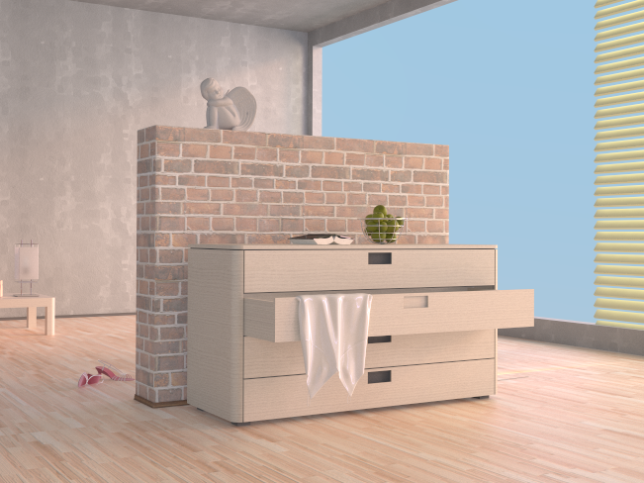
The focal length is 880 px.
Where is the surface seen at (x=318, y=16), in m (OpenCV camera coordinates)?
(-0.03, -1.87, 7.28)

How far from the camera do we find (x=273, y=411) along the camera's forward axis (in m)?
3.00

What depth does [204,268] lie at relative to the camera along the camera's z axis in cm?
313

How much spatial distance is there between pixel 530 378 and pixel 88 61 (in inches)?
173

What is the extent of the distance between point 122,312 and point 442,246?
4154mm

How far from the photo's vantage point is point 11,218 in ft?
21.3

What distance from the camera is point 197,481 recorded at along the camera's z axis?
2293 millimetres

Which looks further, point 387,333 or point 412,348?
point 412,348

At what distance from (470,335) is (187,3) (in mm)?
4361

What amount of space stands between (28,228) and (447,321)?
4.36m

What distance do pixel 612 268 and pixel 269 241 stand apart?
2468 mm

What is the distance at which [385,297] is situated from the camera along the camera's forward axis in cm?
299

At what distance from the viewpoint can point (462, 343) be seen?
3.45 m

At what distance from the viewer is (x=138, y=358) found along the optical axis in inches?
134

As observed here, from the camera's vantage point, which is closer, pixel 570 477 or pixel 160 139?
pixel 570 477

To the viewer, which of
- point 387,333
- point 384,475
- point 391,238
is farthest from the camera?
point 391,238

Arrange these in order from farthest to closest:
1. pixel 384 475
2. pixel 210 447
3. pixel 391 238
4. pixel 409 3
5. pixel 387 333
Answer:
pixel 409 3
pixel 391 238
pixel 387 333
pixel 210 447
pixel 384 475

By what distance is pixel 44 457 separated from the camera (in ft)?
8.20

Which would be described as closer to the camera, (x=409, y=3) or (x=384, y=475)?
(x=384, y=475)

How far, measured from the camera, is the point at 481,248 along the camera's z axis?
11.5 ft

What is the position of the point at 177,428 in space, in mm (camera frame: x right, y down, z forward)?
(-483, 623, 2918)

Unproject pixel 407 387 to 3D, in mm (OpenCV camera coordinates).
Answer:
(315, 543, 3304)

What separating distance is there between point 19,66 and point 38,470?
4.82 m
